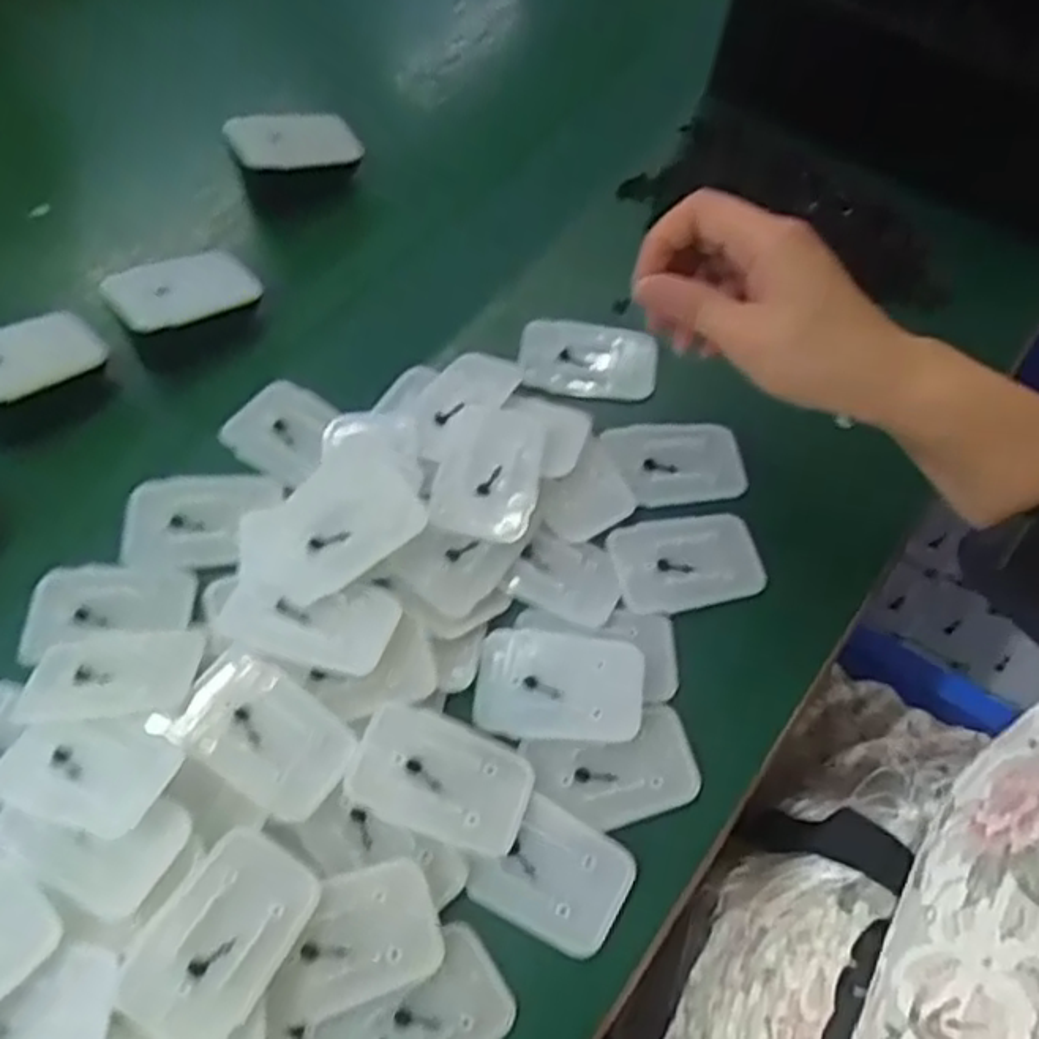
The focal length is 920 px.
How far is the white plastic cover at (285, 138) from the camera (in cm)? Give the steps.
Endpoints: (227, 144), (361, 142)
Real size ≈ 7.5 cm
Size in the image = √((361 − 227)² + (144 − 142)²) = 134 px
Depth = focal length × real size ÷ size in the image = 920 × 7.5 ÷ 134 = 51.5 cm
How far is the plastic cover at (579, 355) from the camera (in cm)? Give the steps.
Endpoints: (517, 353), (656, 370)
Real size ≈ 7.3 cm
Size in the image = √((656 − 517)² + (370 − 353)²) = 140 px
Depth = focal length × real size ÷ size in the image = 920 × 7.3 ÷ 140 = 48.0 cm
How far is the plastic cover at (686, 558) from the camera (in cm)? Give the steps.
Endpoints: (617, 577), (755, 546)
Real size ≈ 6.7 cm
Size in the image = √((755 − 617)² + (577 − 546)²) = 141 px
Depth = focal length × real size ÷ size in the image = 920 × 6.7 ÷ 141 = 43.7 cm
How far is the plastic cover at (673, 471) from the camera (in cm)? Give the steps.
Endpoints: (618, 468), (741, 456)
Real size ≈ 6.2 cm
Size in the image = √((741 − 618)² + (468 − 456)²) = 124 px
Depth = focal length × real size ÷ size in the image = 920 × 6.2 ÷ 124 = 46.0 cm
